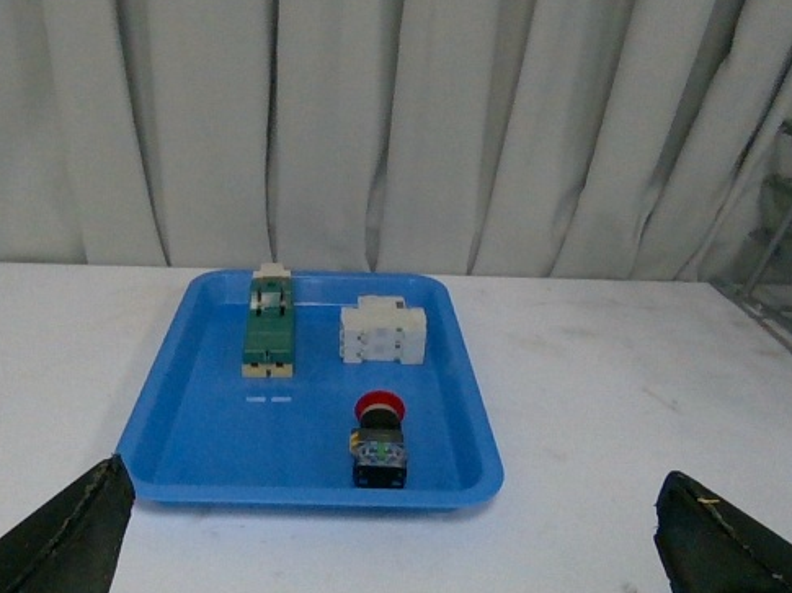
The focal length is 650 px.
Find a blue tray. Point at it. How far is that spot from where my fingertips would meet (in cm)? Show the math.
Where the fingertips would meet: pixel (381, 465), depth: about 10.2 cm
Blue tray: pixel (214, 436), depth: about 50.5 cm
Ahead = object depth - fingertip depth = 50.5 - 10.2 = 40.3 cm
Right of the fingertips: about -9.4 cm
Down from the fingertips: about 6.3 cm
Distance = sqrt(ahead^2 + right^2 + down^2) = sqrt(40.3^2 + (-9.4)^2 + 6.3^2) = 41.9 cm
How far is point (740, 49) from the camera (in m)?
0.603
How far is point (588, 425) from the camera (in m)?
0.528
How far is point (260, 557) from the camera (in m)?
0.408
